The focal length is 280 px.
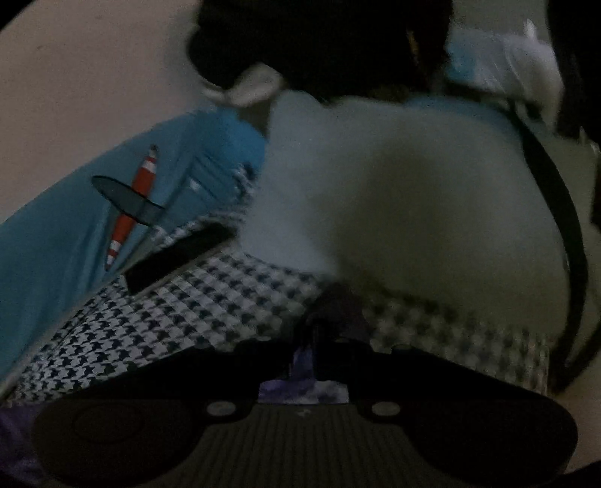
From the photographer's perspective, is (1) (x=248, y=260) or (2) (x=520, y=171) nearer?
(2) (x=520, y=171)

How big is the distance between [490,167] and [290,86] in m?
0.285

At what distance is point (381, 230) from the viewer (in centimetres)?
26.2

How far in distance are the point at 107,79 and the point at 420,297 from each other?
59.0 cm

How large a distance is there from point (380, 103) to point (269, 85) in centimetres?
19.0

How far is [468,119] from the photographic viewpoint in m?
0.244

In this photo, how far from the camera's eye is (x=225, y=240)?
1.215ft

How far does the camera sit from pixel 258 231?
33.6 centimetres

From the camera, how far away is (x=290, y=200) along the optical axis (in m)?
0.313

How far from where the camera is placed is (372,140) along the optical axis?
273 mm

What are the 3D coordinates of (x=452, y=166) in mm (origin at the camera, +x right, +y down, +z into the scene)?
(147, -94, 240)

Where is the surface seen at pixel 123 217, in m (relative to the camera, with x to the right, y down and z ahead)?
(-0.274, -0.066, 0.361)

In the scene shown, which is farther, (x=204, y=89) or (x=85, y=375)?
(x=204, y=89)

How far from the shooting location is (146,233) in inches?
15.39

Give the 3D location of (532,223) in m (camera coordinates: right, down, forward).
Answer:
(0.224, -0.036, 0.206)

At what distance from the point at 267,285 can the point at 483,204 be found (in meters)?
0.239

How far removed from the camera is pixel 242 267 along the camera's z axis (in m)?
0.328

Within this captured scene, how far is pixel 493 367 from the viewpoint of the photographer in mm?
188

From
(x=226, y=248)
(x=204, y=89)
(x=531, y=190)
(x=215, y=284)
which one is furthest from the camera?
(x=204, y=89)

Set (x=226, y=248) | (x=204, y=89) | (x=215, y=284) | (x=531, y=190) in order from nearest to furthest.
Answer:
(x=531, y=190) → (x=215, y=284) → (x=226, y=248) → (x=204, y=89)

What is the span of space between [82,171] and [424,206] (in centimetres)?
46.2

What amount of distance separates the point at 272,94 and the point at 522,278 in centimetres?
41.0

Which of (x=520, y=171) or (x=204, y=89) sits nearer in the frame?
(x=520, y=171)
